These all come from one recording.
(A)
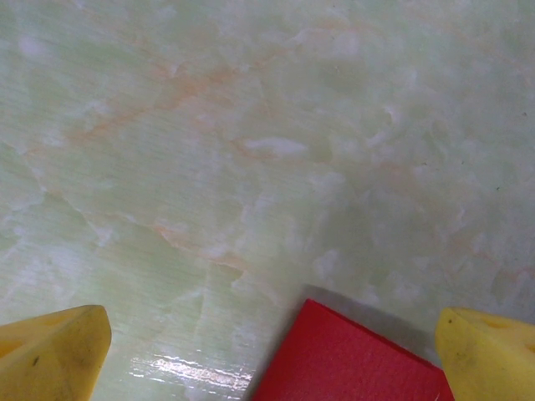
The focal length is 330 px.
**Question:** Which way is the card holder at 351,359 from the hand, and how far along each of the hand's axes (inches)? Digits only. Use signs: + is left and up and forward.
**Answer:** -1.5, -2.6, +1.1

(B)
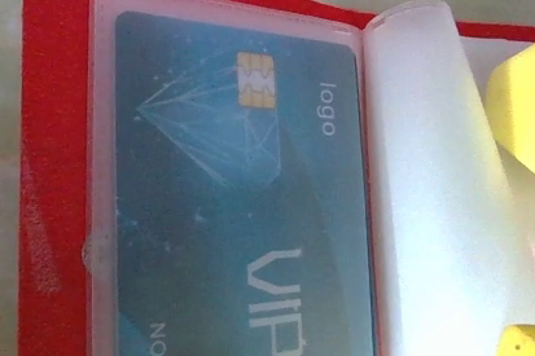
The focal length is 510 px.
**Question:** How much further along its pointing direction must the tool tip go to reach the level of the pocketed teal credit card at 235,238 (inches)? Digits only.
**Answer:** 0.3

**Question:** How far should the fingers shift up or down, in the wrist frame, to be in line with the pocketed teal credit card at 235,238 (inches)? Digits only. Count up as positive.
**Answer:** +0.5

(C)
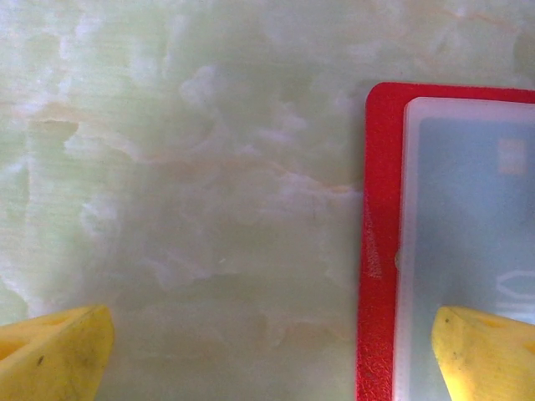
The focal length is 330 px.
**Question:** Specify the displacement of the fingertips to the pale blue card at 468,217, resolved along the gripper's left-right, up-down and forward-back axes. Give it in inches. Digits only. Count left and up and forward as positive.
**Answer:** -2.3, +0.8, +0.6

